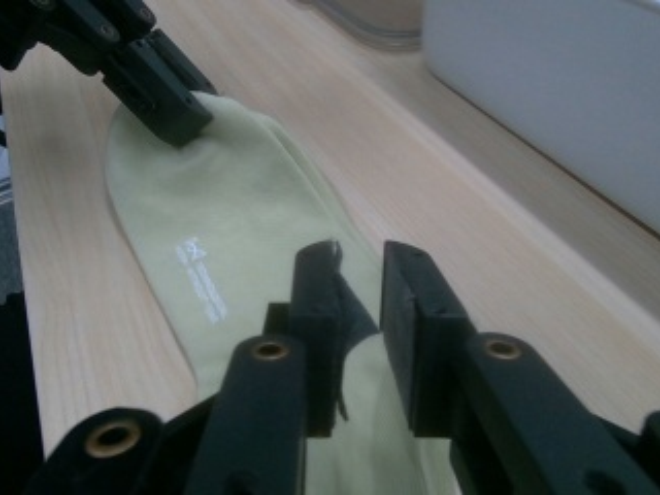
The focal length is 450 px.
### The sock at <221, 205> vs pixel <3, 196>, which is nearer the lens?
The sock at <221, 205> is closest.

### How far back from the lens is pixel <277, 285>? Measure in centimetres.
17.6 cm.

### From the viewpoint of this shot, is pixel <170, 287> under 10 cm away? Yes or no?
No

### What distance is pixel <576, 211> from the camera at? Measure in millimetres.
About 198 mm from the camera.

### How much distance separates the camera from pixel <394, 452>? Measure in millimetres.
I'd say 124 mm.

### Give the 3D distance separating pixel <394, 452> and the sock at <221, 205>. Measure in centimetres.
It comes to 12.5 cm.

